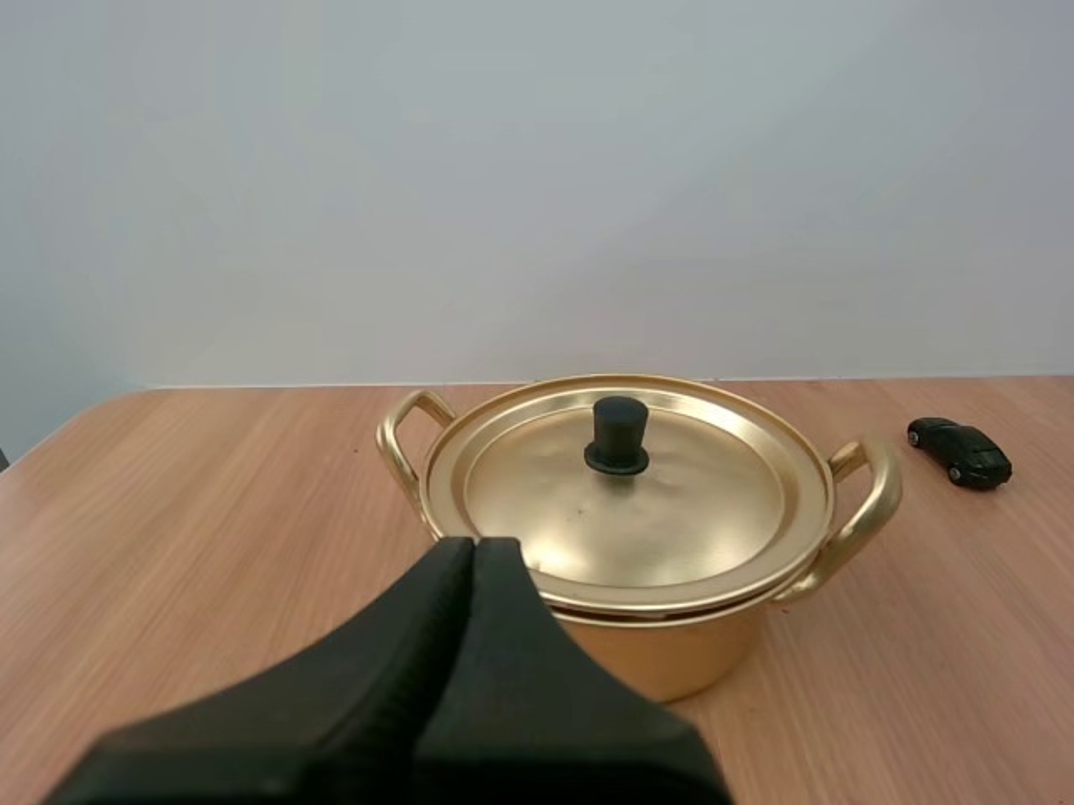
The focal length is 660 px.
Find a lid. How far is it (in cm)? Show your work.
Position in the image: (655, 495)
Edges: (422, 483), (830, 507)
Size in pixels = sqrt((830 - 422)^2 + (507 - 483)^2) = 409 px
Physical size ≈ 16.2 cm
Depth = focal length * physical size / size in pixels = 660 * 16.2 / 409 = 26.1 cm
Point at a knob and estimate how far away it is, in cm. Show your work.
Position in the image: (613, 453)
Edges: (616, 396), (616, 475)
Size in pixels = 475 - 396 = 79 px
Physical size ≈ 3.2 cm
Depth = focal length * physical size / size in pixels = 660 * 3.2 / 79 = 26.7 cm
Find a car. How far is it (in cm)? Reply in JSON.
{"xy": [975, 462], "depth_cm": 37.1}
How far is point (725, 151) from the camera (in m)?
0.418
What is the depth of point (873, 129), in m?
0.411
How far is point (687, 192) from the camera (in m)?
0.431
